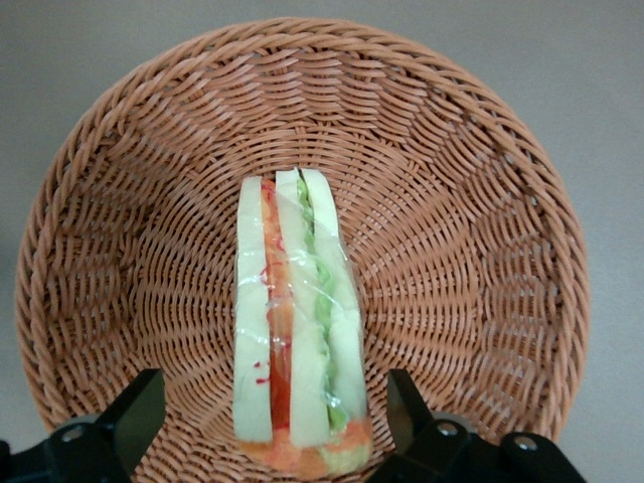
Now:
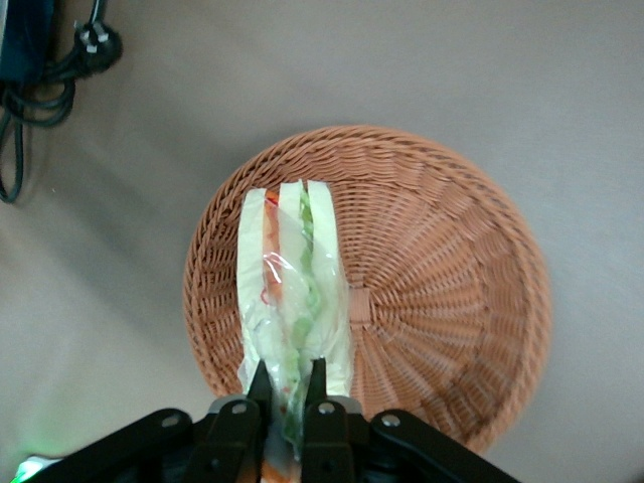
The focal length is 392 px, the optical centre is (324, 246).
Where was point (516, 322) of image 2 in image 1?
[538, 338]
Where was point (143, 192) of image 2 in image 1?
out of view
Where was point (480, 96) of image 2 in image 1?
[494, 30]
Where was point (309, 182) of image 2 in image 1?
moved
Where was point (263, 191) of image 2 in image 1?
moved
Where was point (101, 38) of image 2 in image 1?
out of view
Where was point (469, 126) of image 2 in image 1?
[477, 68]
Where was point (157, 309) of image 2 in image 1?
out of view
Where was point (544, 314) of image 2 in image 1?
[585, 325]
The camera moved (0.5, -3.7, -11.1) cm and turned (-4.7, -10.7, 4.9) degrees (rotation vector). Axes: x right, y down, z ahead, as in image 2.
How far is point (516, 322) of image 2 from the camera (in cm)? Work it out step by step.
Match in image 1: (538, 338)
Lens distortion: small
Without the rotation = (538, 338) rotated by (4.7, 10.7, -4.9) degrees = (648, 291)
Parallax in x = 648 - 516 = 132 px
Pixels from centre = 648 - 324 = 324 px
Depth = (focal length · move right - pixels from centre · move ahead) / parallax = (392 · 0.5 - 324 · (-11.1)) / 132 = (196 - (-3596.4)) / 132 = 3792.4 / 132 = 28.7 cm
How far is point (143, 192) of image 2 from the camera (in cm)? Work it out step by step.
Match in image 1: out of view, so can't triangulate
Depth ≈ 39.7 cm
